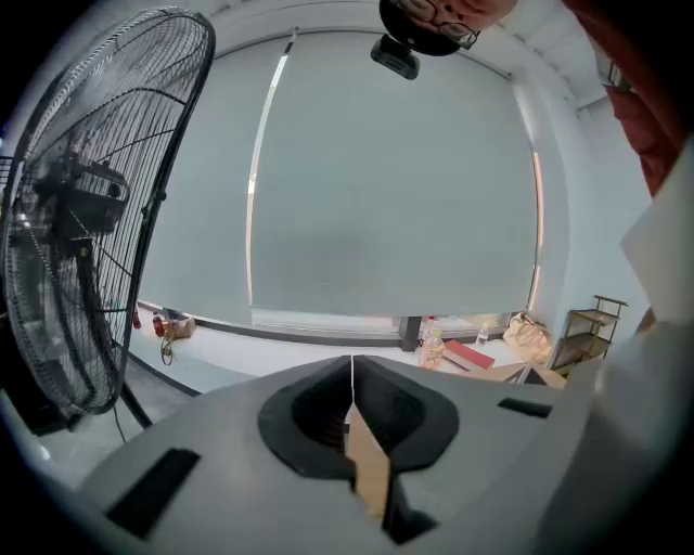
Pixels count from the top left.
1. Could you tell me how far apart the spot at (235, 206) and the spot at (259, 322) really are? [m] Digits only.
0.687
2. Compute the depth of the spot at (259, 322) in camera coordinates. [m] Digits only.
0.933
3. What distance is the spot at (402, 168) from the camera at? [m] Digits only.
0.644
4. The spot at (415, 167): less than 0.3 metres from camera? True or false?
false
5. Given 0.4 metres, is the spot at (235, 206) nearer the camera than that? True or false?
false
